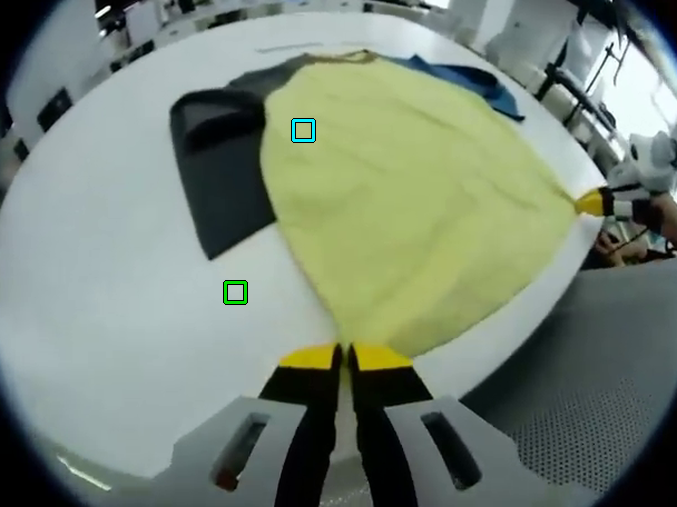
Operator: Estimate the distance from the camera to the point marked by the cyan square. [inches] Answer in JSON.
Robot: {"estimate_in": 7.4}
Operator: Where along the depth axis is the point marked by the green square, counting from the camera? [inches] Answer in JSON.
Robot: {"estimate_in": 5.4}
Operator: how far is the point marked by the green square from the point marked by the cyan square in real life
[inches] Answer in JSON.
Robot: {"estimate_in": 5.8}
